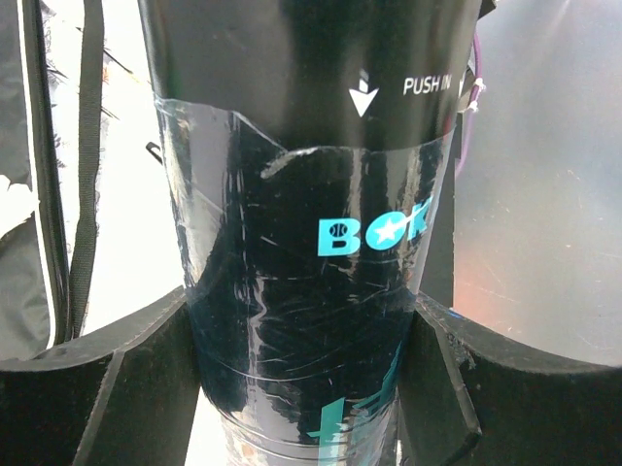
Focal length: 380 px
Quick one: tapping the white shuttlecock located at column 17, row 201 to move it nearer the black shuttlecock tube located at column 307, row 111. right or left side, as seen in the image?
left
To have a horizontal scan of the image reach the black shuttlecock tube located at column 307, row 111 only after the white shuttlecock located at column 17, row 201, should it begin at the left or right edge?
left
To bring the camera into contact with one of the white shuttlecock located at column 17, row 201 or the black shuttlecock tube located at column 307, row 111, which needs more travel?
the white shuttlecock
